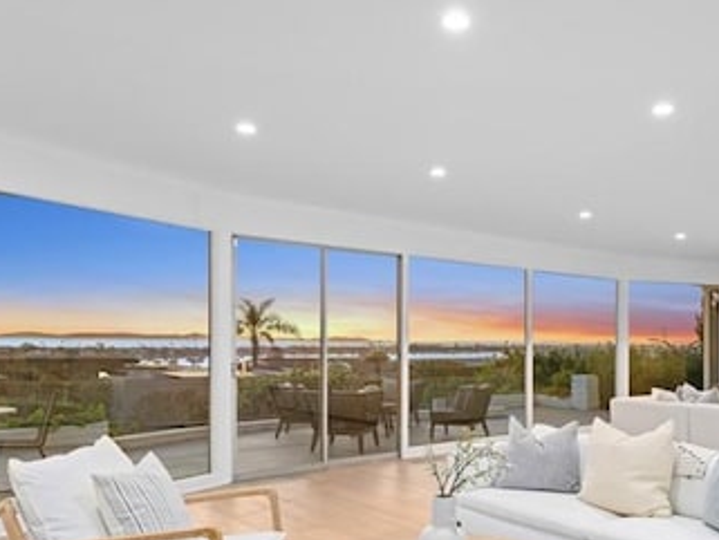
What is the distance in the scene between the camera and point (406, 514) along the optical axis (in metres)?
4.94

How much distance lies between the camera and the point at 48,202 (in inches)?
213

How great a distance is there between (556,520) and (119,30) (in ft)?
9.92

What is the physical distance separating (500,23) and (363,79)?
897 millimetres

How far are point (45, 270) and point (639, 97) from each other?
441 centimetres

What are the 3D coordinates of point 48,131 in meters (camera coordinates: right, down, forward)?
(-1.89, -0.84, 4.75)

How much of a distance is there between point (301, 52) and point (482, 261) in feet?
16.8

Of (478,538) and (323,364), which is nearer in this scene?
(478,538)

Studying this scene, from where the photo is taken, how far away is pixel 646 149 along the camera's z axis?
4.49 m

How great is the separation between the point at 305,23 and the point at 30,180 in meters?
2.96

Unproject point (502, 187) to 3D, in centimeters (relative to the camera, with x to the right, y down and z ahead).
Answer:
(123, -69, 569)

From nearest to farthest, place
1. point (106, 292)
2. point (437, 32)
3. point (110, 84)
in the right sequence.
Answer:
point (437, 32)
point (110, 84)
point (106, 292)

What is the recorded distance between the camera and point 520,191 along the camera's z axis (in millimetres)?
5827

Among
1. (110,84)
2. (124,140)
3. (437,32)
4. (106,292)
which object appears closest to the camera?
(437,32)

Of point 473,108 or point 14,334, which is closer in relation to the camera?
point 473,108

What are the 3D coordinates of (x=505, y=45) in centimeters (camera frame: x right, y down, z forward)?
(66, -99, 306)

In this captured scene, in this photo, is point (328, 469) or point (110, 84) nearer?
point (110, 84)

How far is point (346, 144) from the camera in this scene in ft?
15.4

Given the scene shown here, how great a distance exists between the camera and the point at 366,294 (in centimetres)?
723

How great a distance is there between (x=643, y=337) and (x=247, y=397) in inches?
241

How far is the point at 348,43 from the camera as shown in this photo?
125 inches

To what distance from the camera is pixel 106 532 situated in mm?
3014

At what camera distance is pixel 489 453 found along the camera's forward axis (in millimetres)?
3799
